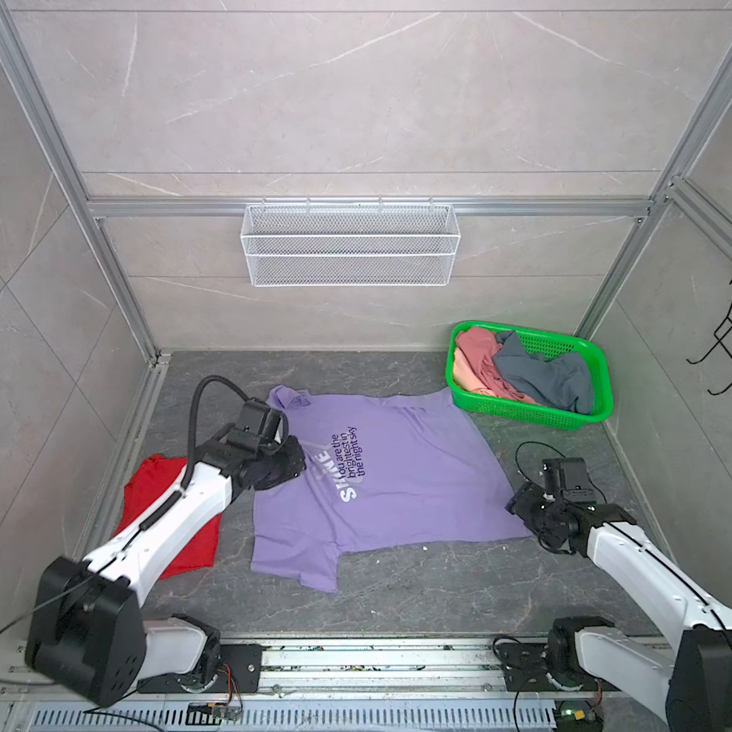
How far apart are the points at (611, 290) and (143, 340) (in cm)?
121.7
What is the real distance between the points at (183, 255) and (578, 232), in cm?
90.8
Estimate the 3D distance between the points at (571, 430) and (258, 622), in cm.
80.8
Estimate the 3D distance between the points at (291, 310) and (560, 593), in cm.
87.4
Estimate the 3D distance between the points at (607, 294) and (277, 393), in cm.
85.0
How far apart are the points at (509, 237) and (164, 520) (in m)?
0.913
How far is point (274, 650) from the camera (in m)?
0.780
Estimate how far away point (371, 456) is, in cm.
101.1
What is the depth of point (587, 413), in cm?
103.1
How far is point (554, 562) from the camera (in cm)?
86.9
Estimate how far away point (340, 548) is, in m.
0.871
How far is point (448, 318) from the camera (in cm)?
118.5
